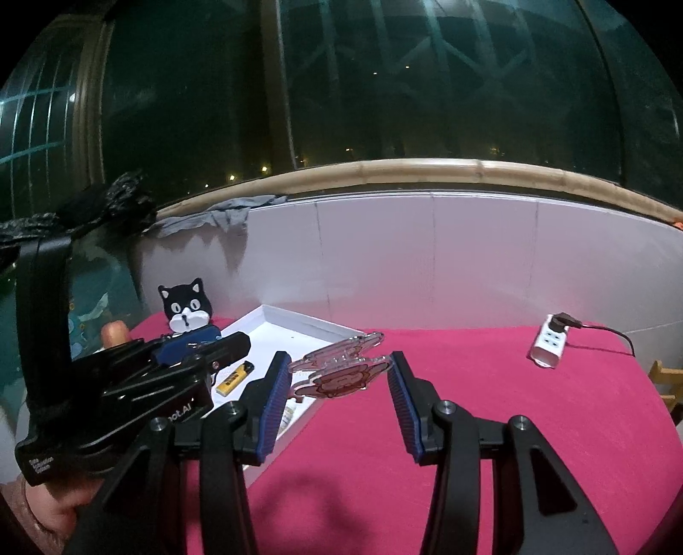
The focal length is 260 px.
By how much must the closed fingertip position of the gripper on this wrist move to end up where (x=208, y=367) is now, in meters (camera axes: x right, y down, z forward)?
(-0.075, 0.008, 0.001)

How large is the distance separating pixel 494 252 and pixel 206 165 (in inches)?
26.79

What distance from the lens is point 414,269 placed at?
1.452 ft

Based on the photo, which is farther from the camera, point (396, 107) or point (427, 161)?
point (396, 107)

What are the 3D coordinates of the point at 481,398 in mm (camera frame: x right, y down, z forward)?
(201, 155, 309)

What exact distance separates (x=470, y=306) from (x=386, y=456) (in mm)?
309

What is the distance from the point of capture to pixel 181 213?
52.0 centimetres

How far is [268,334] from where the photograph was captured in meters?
0.519

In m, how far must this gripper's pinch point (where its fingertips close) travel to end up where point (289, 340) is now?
0.384

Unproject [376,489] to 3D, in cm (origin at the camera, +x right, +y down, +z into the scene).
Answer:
(4.0, 21.8, 22.1)

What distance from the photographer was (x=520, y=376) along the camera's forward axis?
322mm

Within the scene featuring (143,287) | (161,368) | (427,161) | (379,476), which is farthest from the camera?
(143,287)

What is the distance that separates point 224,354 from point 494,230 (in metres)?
0.428

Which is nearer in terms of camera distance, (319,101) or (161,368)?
(161,368)

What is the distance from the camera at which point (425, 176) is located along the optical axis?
40.8cm

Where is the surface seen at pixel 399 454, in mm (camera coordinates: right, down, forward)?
(71, 197, 260)

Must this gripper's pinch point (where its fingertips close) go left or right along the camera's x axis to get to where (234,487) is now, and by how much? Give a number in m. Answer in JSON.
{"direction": "left", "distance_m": 0.026}

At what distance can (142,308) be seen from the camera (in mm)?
622

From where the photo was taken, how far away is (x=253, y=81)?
450 millimetres

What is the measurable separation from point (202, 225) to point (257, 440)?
0.544 meters

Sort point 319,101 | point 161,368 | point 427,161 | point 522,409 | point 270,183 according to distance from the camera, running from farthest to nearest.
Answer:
point 319,101
point 270,183
point 427,161
point 522,409
point 161,368

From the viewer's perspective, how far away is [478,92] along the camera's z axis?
1.437 ft

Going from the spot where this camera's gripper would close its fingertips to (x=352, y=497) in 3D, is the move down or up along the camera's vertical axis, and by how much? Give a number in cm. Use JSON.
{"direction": "down", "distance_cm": 18.7}

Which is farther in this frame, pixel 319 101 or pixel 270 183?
pixel 319 101

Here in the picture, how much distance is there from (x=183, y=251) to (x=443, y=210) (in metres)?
0.560

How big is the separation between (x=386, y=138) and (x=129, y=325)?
831 millimetres

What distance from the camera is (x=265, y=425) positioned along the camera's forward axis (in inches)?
2.86
